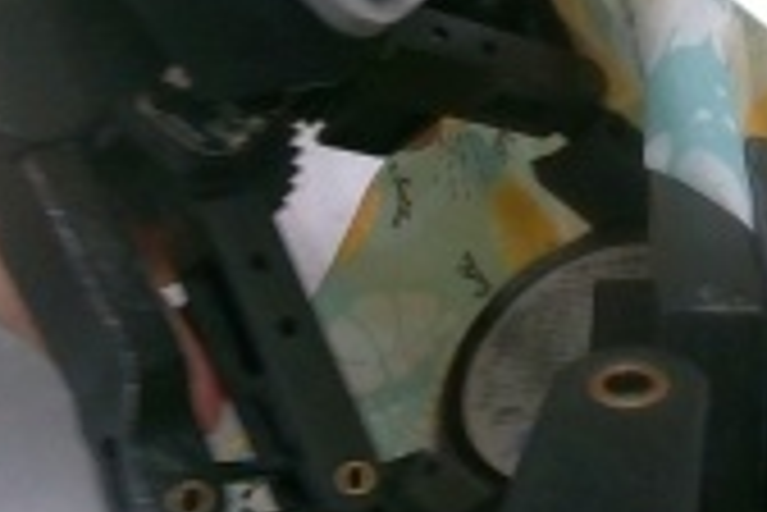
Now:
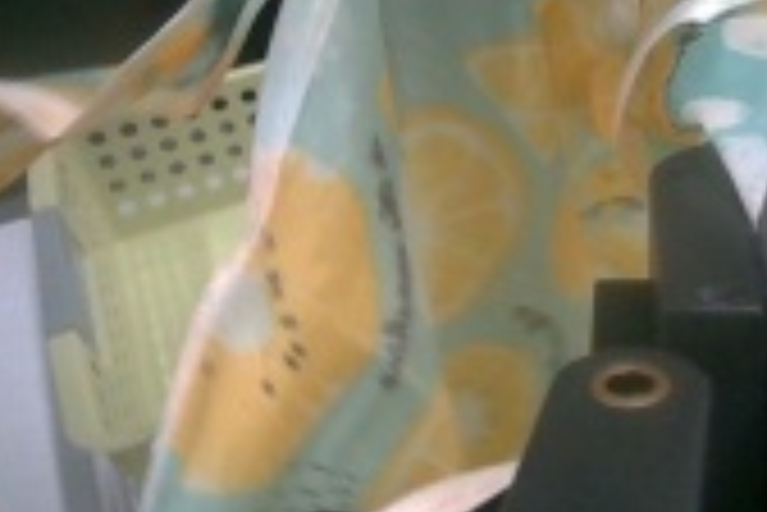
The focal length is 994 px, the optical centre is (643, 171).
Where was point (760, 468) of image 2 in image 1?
on the gripper
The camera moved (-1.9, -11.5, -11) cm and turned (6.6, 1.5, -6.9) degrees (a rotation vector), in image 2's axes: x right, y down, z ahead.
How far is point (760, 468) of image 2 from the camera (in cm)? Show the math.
In image 1: it moves with the camera, so can't triangulate
Estimated depth: about 8.1 cm
